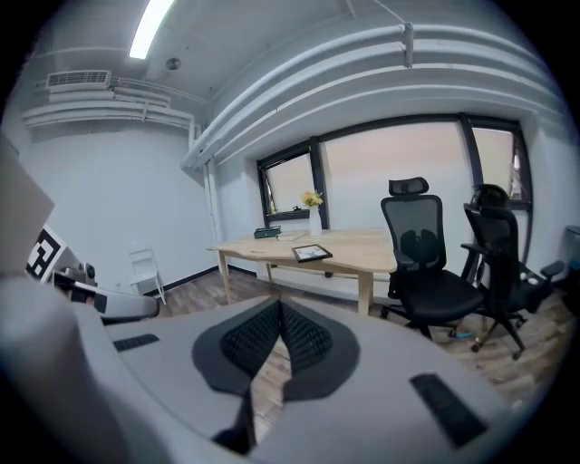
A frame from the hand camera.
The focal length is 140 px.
Q: Tell me the distance from the camera to pixel [197, 316].
A: 0.07 meters
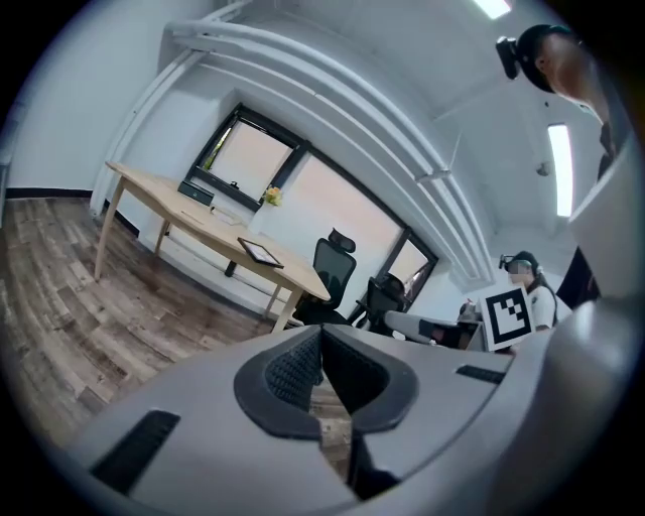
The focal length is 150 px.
Q: Tell me the distance from the camera to pixel [448, 329].
A: 0.13 meters
